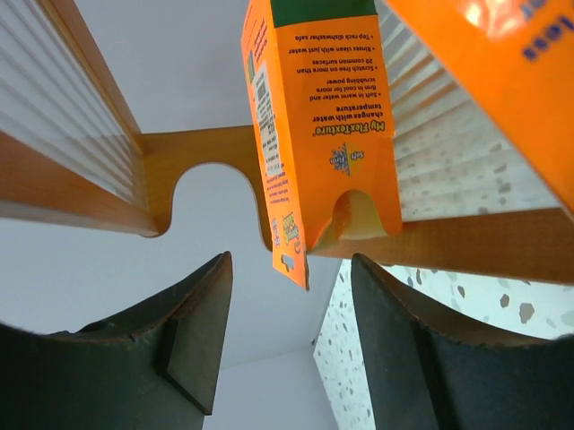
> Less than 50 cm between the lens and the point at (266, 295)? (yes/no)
No.
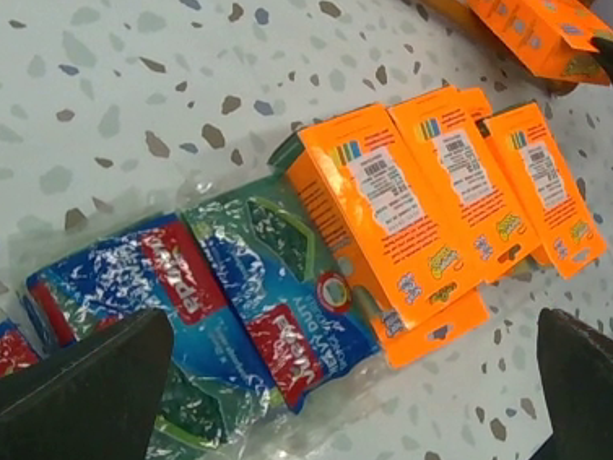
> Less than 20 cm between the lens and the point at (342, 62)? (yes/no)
No.
